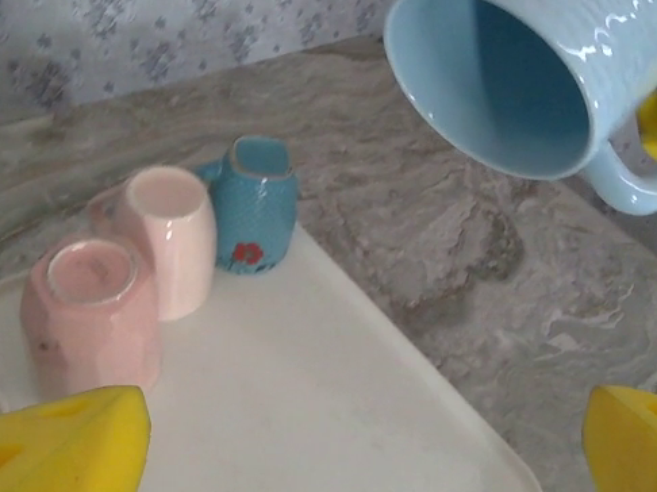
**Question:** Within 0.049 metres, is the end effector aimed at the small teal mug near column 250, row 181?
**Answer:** No.

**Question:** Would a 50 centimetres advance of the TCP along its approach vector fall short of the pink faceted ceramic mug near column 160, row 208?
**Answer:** No.

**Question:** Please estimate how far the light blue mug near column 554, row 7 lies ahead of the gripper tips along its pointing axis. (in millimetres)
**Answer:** Roughly 95 millimetres.

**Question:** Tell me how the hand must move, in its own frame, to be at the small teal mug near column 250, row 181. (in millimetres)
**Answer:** Left by 86 millimetres, down by 77 millimetres, forward by 303 millimetres.

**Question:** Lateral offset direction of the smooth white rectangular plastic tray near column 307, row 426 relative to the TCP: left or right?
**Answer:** Left.

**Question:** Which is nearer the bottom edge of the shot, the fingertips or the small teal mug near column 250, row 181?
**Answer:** The fingertips.

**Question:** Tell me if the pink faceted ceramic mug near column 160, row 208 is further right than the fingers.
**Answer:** No.

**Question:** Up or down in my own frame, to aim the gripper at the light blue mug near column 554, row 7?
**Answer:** Up.

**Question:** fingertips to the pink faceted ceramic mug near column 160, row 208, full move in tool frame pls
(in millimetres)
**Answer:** Left by 136 millimetres, down by 76 millimetres, forward by 251 millimetres.

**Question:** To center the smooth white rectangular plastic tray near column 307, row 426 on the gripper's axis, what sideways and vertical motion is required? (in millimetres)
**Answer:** Left by 41 millimetres, down by 235 millimetres.

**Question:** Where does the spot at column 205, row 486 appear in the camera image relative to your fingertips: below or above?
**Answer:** Below.

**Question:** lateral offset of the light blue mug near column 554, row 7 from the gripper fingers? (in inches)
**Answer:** Right by 2.1 inches.

